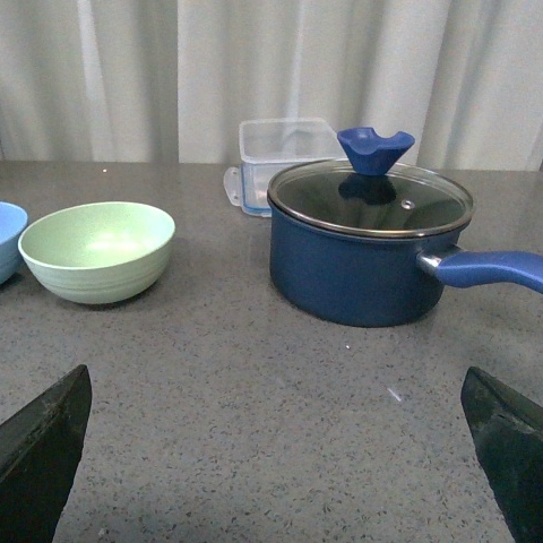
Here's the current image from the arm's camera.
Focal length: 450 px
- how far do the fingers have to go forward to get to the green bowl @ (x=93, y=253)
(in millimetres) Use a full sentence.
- Along where the gripper points, the separation between its tips and the green bowl @ (x=93, y=253) is 321 millimetres.
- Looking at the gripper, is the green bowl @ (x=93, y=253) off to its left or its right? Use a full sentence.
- Relative to my fingers, the green bowl @ (x=93, y=253) is on my left.
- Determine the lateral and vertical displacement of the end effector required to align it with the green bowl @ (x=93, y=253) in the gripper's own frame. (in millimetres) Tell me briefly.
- It's 146 millimetres to the left and 134 millimetres down.
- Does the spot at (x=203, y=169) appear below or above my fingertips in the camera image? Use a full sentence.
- The spot at (x=203, y=169) appears above the fingertips in the camera image.
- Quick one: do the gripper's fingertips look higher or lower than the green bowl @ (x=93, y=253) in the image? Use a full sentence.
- The gripper's fingertips are lower in the image.
